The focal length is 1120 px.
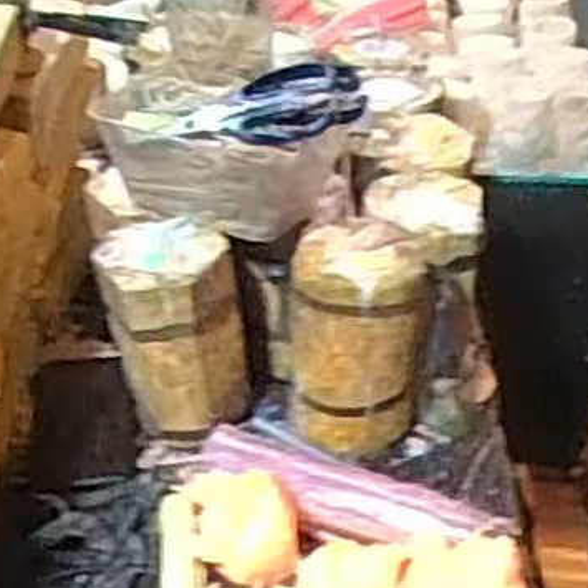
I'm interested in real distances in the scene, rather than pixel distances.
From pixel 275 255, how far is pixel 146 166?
0.393ft

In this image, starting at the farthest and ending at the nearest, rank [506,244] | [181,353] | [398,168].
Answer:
1. [506,244]
2. [398,168]
3. [181,353]

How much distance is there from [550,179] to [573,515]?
2.080 feet

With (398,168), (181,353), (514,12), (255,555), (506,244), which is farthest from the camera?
(514,12)

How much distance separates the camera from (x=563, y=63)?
4.161 feet

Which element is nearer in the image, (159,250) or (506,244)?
(159,250)

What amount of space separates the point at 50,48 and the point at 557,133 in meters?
0.582

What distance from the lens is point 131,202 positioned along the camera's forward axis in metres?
0.834

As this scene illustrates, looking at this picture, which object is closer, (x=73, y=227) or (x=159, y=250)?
(x=159, y=250)

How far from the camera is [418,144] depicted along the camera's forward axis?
91.2cm

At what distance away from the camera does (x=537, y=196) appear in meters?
1.205

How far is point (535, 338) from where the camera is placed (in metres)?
1.301

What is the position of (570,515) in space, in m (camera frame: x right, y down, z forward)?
(0.404, 0.324, 1.643)

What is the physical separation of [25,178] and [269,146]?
191 mm

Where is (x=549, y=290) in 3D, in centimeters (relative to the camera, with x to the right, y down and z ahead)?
(28.8, -0.4, 126.1)

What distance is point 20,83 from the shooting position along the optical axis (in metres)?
0.816

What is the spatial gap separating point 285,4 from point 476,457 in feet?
2.148

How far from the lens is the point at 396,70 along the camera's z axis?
101.0 centimetres

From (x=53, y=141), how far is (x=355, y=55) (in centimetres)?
31.4

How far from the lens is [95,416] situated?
936 mm

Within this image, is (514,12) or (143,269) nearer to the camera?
(143,269)

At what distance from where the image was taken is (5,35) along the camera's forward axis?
79.3cm

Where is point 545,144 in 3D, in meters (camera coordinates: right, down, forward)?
(0.276, -0.163, 1.219)
